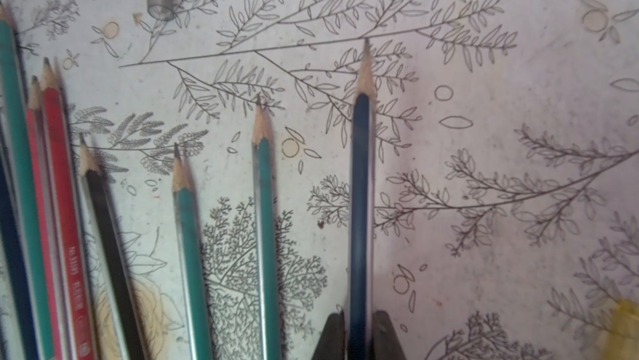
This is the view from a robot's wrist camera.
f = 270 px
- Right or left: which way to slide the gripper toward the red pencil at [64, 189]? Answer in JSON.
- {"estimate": "left"}
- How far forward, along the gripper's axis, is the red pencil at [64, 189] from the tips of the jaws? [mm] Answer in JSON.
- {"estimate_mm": 43}
